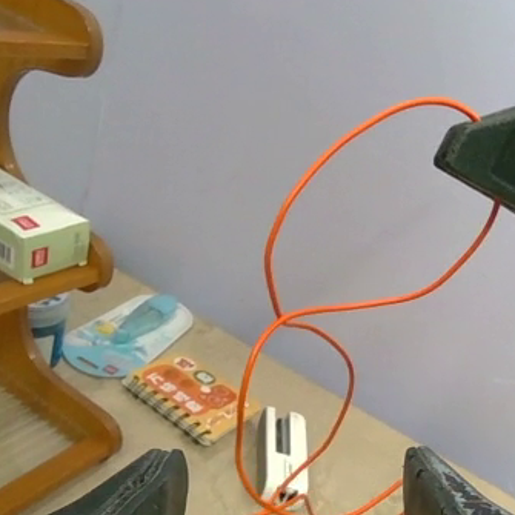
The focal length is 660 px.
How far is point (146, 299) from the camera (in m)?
0.724
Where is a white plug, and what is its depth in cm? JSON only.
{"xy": [282, 429], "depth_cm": 58.9}
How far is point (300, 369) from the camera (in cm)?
76.1
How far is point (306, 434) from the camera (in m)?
0.640
